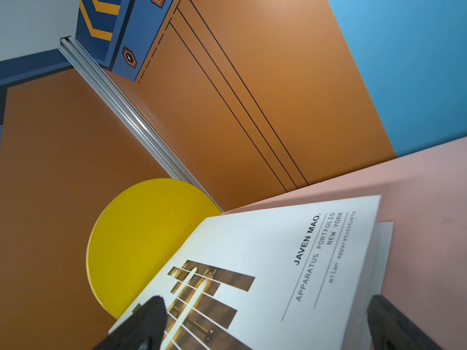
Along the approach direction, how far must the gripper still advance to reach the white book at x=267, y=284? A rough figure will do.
about 5 cm
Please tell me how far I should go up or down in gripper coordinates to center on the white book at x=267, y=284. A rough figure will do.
down 5 cm
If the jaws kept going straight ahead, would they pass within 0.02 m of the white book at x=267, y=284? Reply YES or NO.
NO
